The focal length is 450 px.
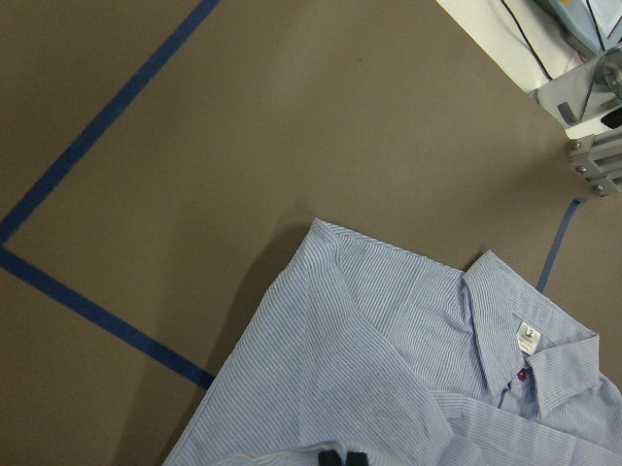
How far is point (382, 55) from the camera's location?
0.406m

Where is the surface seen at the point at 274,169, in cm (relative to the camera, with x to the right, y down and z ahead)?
(-2.8, -5.1, 34.7)

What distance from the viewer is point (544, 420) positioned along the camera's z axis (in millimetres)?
425

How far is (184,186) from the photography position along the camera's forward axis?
1.035ft

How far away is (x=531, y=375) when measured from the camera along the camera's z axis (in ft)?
1.397

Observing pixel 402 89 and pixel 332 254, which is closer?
pixel 332 254

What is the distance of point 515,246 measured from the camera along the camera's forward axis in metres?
0.446

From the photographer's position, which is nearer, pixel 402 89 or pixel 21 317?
pixel 21 317

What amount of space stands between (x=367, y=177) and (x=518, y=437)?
0.896 feet

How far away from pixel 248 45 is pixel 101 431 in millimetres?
290

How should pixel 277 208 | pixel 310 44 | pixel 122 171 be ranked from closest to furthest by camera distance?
pixel 122 171 < pixel 277 208 < pixel 310 44

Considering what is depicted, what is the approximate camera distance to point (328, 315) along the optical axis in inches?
13.70

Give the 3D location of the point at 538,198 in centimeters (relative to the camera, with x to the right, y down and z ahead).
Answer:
(23.6, -3.9, 46.9)

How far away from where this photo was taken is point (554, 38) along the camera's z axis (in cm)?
68.2

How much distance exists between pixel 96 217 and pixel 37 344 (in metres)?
0.083

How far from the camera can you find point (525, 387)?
0.421m

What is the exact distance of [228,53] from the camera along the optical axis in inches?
13.52

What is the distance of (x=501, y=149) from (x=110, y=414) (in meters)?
0.411

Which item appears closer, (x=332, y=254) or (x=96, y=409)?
(x=96, y=409)

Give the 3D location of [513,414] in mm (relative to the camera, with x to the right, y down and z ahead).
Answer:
(184, 162, 410)

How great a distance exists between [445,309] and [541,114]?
0.253 meters

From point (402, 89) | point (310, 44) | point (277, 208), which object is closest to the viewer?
point (277, 208)

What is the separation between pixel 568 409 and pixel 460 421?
0.139m
